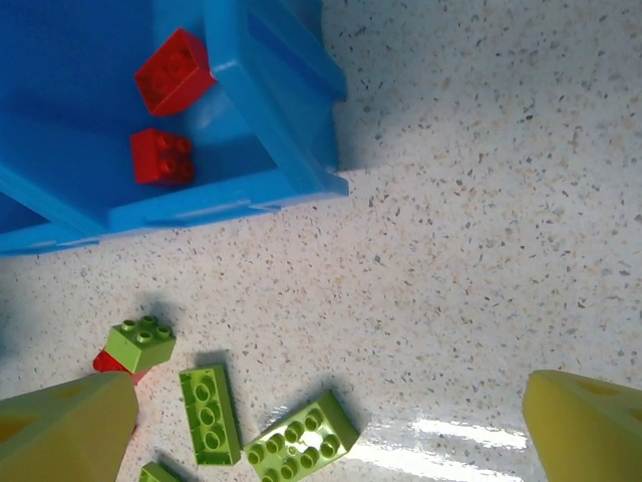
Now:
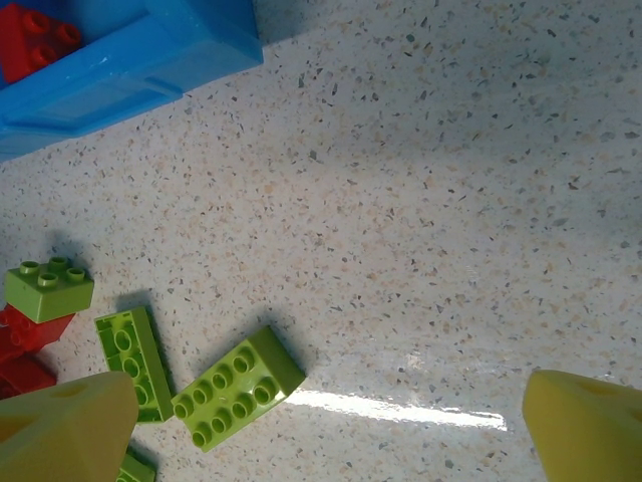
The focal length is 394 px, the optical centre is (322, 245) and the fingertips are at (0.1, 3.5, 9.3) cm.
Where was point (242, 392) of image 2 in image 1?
[309, 446]
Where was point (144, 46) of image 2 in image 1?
[271, 189]
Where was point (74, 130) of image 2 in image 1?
[185, 223]
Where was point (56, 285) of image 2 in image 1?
[150, 342]
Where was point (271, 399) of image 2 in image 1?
[334, 453]
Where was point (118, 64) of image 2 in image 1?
[248, 197]
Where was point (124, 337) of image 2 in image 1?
[203, 390]
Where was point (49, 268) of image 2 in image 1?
[142, 325]
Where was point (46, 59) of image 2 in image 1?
[169, 168]
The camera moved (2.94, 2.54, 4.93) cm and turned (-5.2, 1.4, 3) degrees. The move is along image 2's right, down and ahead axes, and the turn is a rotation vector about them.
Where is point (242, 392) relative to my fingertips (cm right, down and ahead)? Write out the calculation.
In image 1: (309, 446)
Lens distortion: small
Without the rotation = (309, 446) rotated by (5.2, -1.4, -3) degrees = (309, 404)
Disparity in x = 309 - 242 = 67 px
Pixels from centre = 309 - 322 = -13 px
Depth = (focal length × move right - pixels from centre × move ahead) / disparity = (394 × 2.94 - (-13) × 4.93) / 67 = (1158.36 - (-64.09)) / 67 = 1222.45 / 67 = 18.2 cm
Right of the camera = (x - centre x) × depth / focal length = (242 - 322) × 18.2 / 394 = -3.7 cm
Down from the camera = (y - centre y) × depth / focal length = (392 - 245) × 18.2 / 394 = 6.8 cm
Offset = (right, down, depth) - fingertips = (-3.7, 6.8, 18.2) - (0.1, 3.5, 9.3) = (-3.8, 3.3, 8.9) cm
Between the fingers? no
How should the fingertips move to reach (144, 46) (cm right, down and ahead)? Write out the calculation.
In image 1: (271, 189)
Lens distortion: small
Without the rotation = (271, 189) rotated by (5.2, -1.4, -3) degrees = (256, 155)
Disparity in x = 256 - 144 = 112 px
Pixels from centre = 256 - 322 = -66 px
Depth = (focal length × move right - pixels from centre × move ahead) / disparity = (394 × 2.94 - (-66) × 4.93) / 112 = (1158.36 - (-325.38)) / 112 = 1483.74 / 112 = 13.2 cm
Right of the camera = (x - centre x) × depth / focal length = (144 - 322) × 13.2 / 394 = -6.0 cm
Down from the camera = (y - centre y) × depth / focal length = (46 - 245) × 13.2 / 394 = -6.7 cm
Offset = (right, down, depth) - fingertips = (-6.0, -6.7, 13.2) - (0.1, 3.5, 9.3) = (-6.1, -10.2, 3.9) cm
Between the fingers? no
